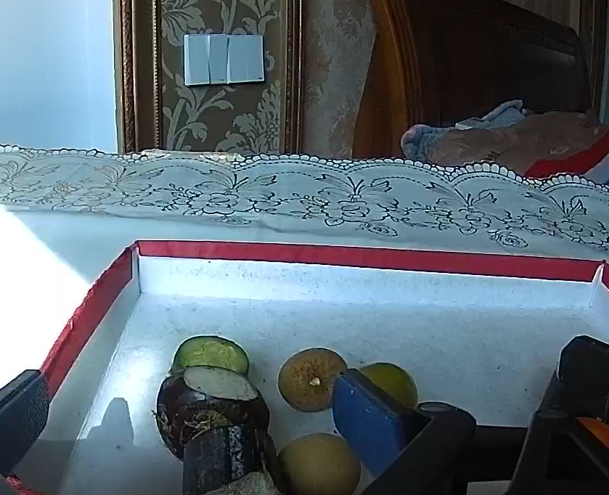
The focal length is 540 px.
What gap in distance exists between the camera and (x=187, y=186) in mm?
513

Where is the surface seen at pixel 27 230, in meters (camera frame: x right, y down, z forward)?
(-0.215, -0.014, 0.385)

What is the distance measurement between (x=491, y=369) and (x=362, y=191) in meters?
0.291

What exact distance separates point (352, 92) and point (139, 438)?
1.158m

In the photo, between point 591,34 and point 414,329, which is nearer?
point 414,329

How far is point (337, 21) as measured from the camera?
1156mm

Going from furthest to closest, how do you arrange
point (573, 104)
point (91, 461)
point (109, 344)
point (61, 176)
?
point (573, 104), point (61, 176), point (109, 344), point (91, 461)

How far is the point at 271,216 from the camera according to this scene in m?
0.454

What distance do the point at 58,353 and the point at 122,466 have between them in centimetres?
5.4

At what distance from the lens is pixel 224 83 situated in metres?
0.930

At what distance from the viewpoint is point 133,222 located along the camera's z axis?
42.1cm

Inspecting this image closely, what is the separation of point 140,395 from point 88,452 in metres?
0.042

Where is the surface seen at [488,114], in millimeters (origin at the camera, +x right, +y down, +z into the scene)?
(556, -384, 1515)

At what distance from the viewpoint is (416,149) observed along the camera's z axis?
3.882ft

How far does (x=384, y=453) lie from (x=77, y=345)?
160 mm

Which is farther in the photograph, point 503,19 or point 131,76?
point 503,19

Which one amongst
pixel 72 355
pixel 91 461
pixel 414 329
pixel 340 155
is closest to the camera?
pixel 91 461

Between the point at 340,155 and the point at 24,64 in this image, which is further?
the point at 340,155

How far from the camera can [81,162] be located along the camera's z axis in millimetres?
567

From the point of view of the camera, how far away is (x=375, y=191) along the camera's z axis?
1.760 feet

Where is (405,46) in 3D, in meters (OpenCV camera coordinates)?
(0.245, -0.453, 1.172)

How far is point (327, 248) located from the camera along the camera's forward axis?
32.2 centimetres

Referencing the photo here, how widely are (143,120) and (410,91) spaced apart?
0.639 meters
